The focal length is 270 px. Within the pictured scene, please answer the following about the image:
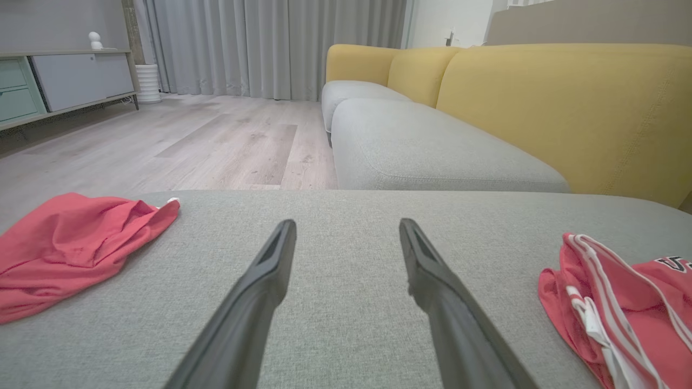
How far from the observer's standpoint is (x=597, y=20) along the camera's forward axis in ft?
3.02

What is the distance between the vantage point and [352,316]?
20.9 centimetres

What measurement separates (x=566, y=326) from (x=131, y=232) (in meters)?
0.40

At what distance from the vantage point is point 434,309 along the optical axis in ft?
0.25

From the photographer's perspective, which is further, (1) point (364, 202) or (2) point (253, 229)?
(1) point (364, 202)

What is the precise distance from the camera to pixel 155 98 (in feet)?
8.64

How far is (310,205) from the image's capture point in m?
0.37

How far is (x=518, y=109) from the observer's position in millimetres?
934

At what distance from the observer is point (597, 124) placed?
0.66 m

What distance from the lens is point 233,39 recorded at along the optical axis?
10.098 feet

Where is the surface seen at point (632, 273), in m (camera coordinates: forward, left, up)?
(0.191, -0.220, -0.051)

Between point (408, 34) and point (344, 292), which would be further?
point (408, 34)

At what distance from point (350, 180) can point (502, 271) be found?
57.1 centimetres

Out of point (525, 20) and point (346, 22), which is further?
point (346, 22)

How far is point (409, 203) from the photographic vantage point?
389 millimetres

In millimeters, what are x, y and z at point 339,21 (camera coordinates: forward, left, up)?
(3101, 78, 2204)

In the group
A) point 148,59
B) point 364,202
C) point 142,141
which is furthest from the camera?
point 148,59

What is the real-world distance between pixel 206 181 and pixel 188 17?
9.415ft

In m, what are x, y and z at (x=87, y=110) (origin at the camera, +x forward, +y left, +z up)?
(2.203, 2.260, 0.842)

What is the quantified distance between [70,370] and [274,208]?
9.24 inches

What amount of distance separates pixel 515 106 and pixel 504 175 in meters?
0.48

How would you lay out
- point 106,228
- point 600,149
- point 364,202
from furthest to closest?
1. point 600,149
2. point 364,202
3. point 106,228

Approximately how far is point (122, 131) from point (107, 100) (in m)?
0.46
